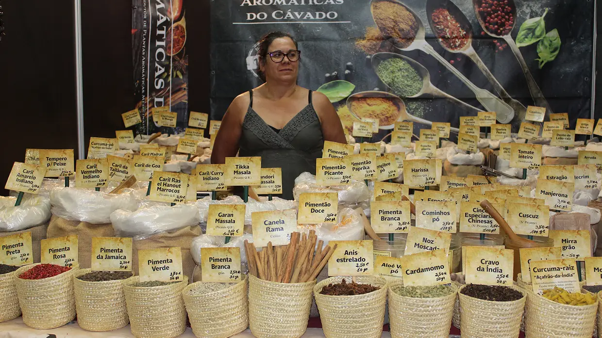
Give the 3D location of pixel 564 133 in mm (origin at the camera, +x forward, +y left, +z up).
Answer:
(3682, -1742, 237)

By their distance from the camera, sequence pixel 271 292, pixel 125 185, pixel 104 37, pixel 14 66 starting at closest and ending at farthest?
pixel 271 292
pixel 125 185
pixel 14 66
pixel 104 37

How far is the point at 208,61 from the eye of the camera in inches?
213

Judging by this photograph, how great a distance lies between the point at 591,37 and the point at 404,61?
167cm

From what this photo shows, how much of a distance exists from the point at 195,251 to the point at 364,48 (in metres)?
3.86

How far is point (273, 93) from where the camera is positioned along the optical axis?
288 centimetres

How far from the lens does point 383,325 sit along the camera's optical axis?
169 centimetres

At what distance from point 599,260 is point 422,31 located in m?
3.91

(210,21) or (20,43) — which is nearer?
(20,43)

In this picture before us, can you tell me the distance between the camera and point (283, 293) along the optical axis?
59.7 inches

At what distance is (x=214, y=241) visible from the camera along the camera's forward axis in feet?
5.90

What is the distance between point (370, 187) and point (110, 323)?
1.22m

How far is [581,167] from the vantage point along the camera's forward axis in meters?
2.44

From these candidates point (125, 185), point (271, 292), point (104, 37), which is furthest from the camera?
point (104, 37)

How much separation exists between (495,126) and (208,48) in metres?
2.79

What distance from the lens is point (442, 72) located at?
5164 mm

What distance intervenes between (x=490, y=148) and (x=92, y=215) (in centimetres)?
305

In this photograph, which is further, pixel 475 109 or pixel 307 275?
pixel 475 109

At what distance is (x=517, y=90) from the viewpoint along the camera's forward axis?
16.8 ft

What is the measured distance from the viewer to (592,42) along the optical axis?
5.02 m

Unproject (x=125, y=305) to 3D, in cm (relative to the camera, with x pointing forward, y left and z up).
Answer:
(165, 52, -40)

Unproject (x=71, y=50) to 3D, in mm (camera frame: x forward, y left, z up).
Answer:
(4191, 1728, 894)
